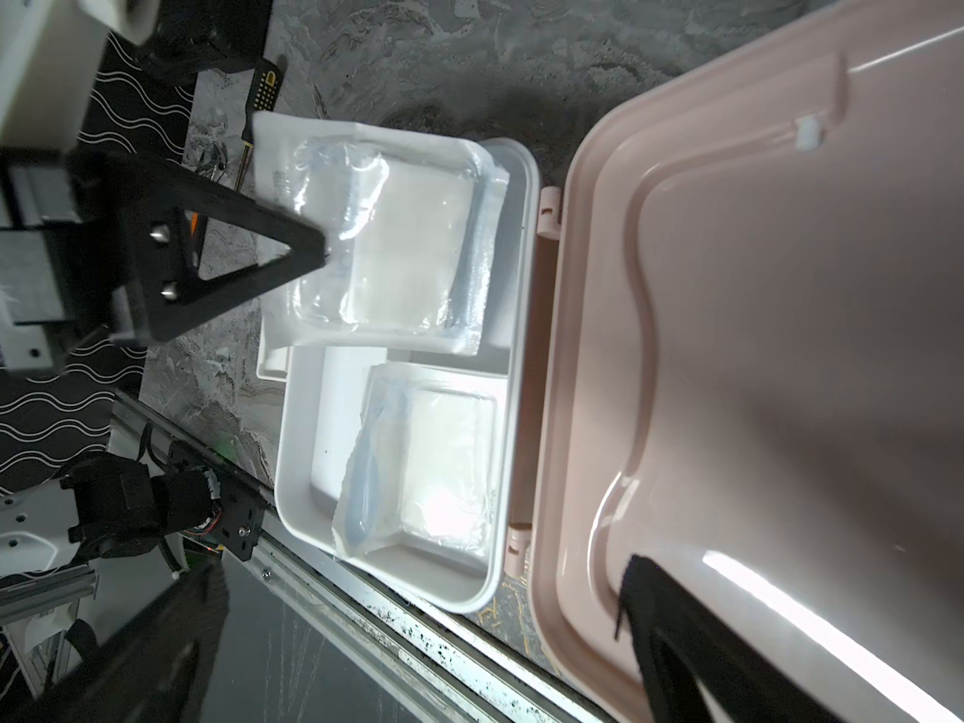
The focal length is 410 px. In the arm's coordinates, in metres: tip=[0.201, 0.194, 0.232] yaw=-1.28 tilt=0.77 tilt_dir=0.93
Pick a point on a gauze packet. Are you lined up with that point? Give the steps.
Gauze packet: at (395, 244)
Where the gripper would land if lowered straight down: (547, 501)
Offset right in the picture ≈ -0.059 m
Offset up in the picture ≈ 0.111 m
Picture right, in the arm's axes = (cos(yaw), sin(yaw)) = (cos(-1.28), sin(-1.28)) = (0.287, -0.958)
Picture up, in the arm's axes = (-sin(yaw), cos(yaw)) = (0.958, 0.287)
Move = offset right * picture right + offset up * picture up = -0.059 * (0.287, -0.958) + 0.111 * (0.958, 0.287) = (0.089, 0.088) m
Goal = tip + move = (0.201, 0.194) + (0.089, 0.088) = (0.290, 0.282) m
Distance to move = sqrt(0.089^2 + 0.088^2) = 0.125 m
Lined up (within 0.02 m)? 0.125 >= 0.02, so no
